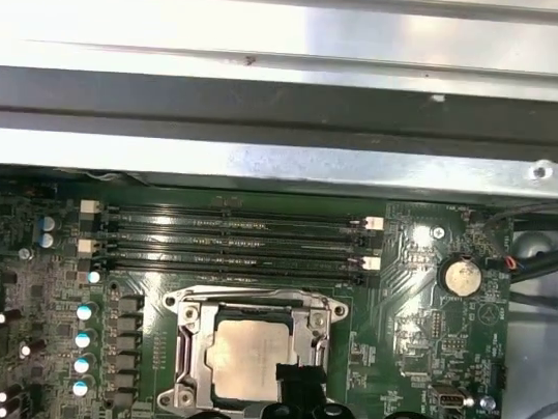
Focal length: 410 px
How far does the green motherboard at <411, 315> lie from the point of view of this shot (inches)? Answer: Roughly 9.0 inches.
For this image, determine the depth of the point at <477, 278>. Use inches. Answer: It's roughly 8.9 inches from the lens.
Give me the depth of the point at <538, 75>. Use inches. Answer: 10.2 inches, roughly.
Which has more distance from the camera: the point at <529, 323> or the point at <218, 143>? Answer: The point at <529, 323>, it's more distant.
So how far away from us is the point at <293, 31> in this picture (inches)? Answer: Its depth is about 10.2 inches.
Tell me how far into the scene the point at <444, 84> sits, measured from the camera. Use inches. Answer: Close to 10.2 inches.
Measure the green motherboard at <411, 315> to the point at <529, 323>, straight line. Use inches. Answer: roughly 3.2 inches
